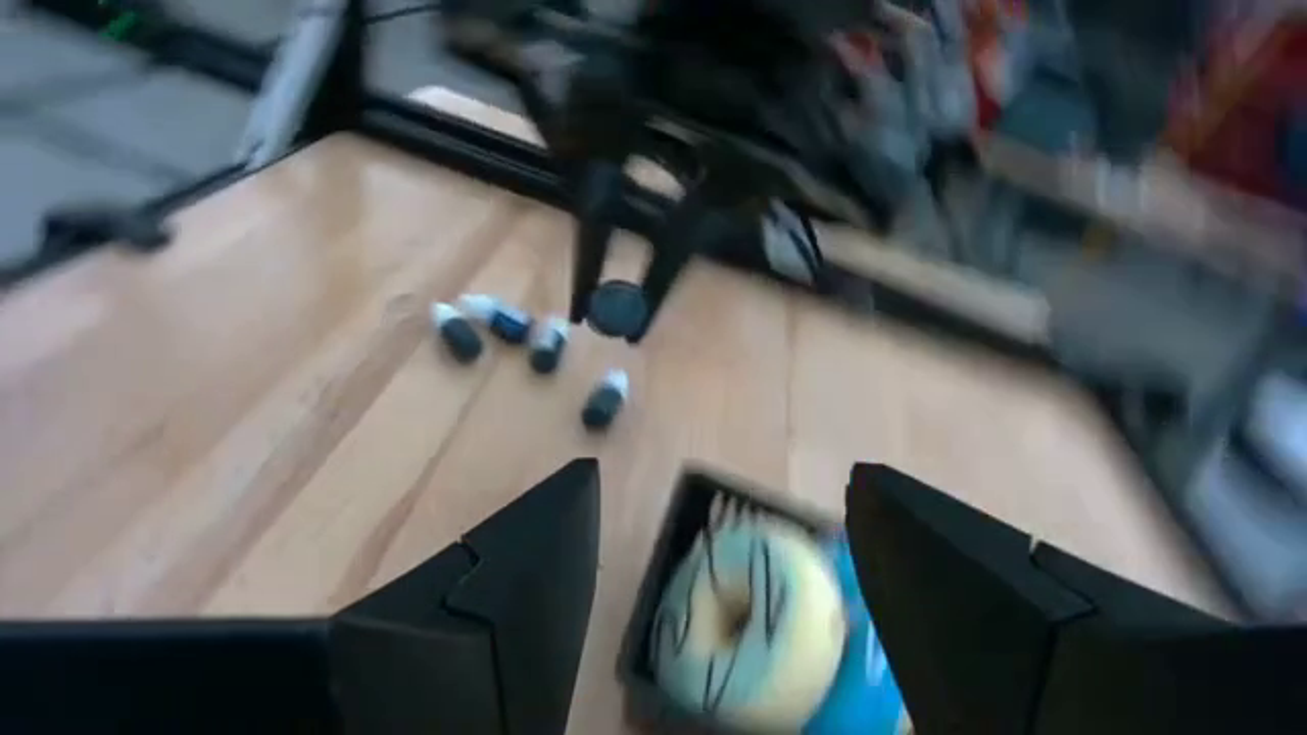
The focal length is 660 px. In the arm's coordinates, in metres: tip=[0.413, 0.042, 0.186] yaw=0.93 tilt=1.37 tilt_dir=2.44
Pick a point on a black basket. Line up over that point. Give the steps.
Black basket: pixel (697, 482)
Where the gripper would land: below the picture
Offset right in the picture ~ 0.040 m
Offset up in the picture ~ 0.135 m
Picture right, in the arm's axes = (cos(yaw), sin(yaw)) = (cos(0.93), sin(0.93)) = (0.598, 0.802)
Picture up, in the arm's axes = (-sin(yaw), cos(yaw)) = (-0.802, 0.598)
Move = offset right * picture right + offset up * picture up = 0.040 * (0.598, 0.802) + 0.135 * (-0.802, 0.598) = (-0.084, 0.113) m
Goal = tip + move = (0.413, 0.042) + (-0.084, 0.113) = (0.329, 0.155) m
Length of the move = sqrt((-0.084)**2 + 0.113**2) = 0.141 m
Lined up before the move (within 0.02 m)? 0.141 >= 0.02, so no
